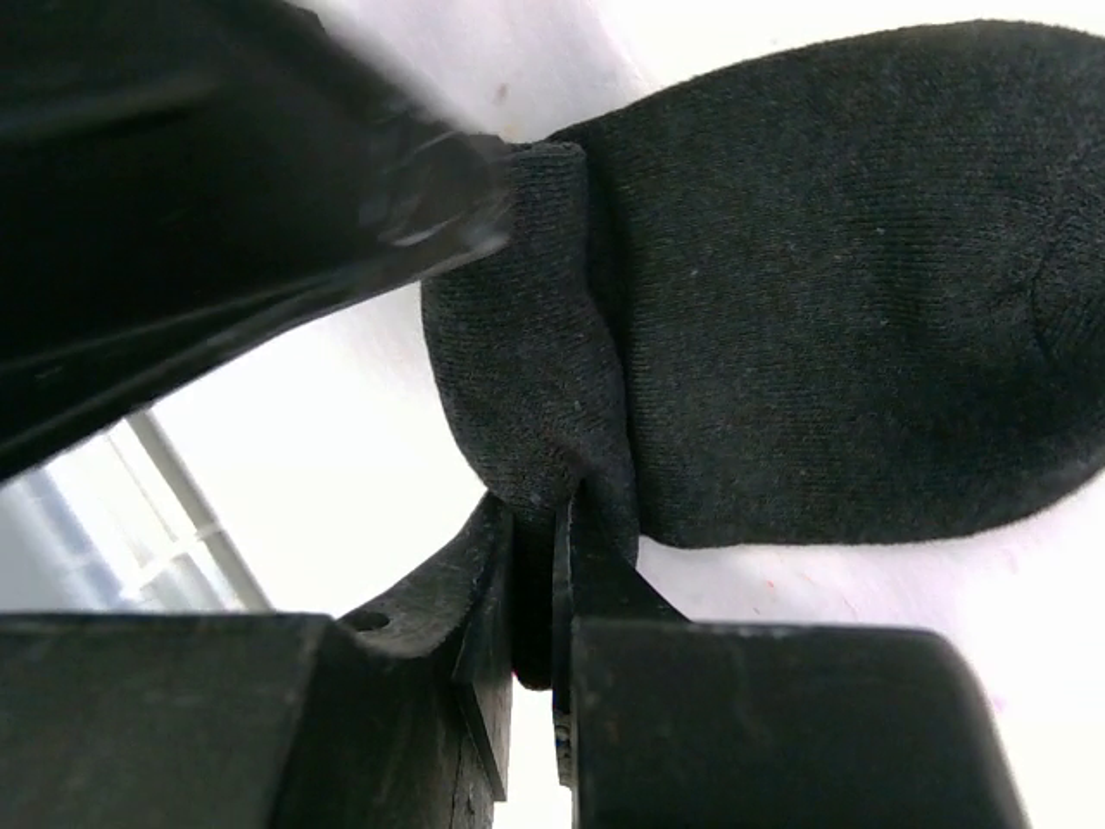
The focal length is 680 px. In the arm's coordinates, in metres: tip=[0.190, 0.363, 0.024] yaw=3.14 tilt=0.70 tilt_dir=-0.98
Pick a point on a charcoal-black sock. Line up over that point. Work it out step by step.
Charcoal-black sock: pixel (831, 296)
Spot straight below the gripper: (561, 479)
Offset right in the image ~ 0.055 m
Offset up in the image ~ 0.045 m
Image right, in the arm's axes = (cos(yaw), sin(yaw)) = (cos(3.14), sin(3.14)) = (-1.000, 0.002)
Image up, in the arm's axes = (-sin(yaw), cos(yaw)) = (-0.002, -1.000)
Move = offset right * image right + offset up * image up = 0.055 * (-1.000, 0.002) + 0.045 * (-0.002, -1.000) = (-0.055, -0.045) m
Target = tip + move = (0.190, 0.363) + (-0.055, -0.045) = (0.135, 0.318) m
Distance to move = sqrt((-0.055)**2 + (-0.045)**2) = 0.071 m
Lined up before moving (within 0.02 m)? 0.071 >= 0.02, so no
